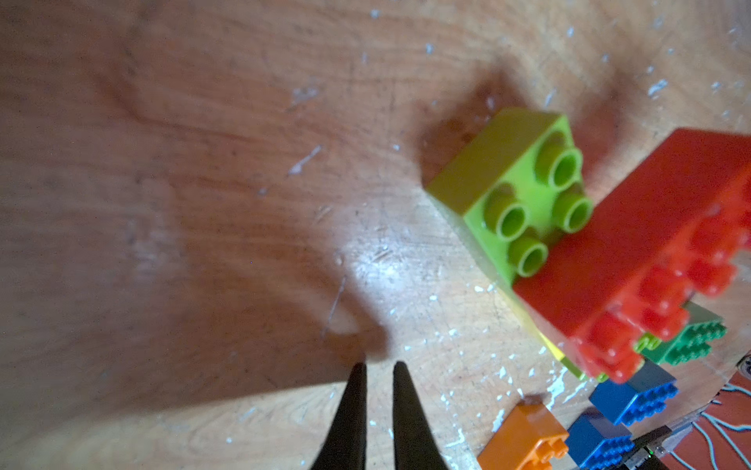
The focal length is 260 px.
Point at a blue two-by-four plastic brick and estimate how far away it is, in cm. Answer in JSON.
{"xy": [629, 402], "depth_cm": 18.5}
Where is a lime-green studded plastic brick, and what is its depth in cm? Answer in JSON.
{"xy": [509, 190], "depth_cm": 6.2}
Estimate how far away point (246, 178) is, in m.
0.059
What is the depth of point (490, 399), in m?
0.148
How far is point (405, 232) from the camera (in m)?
0.081
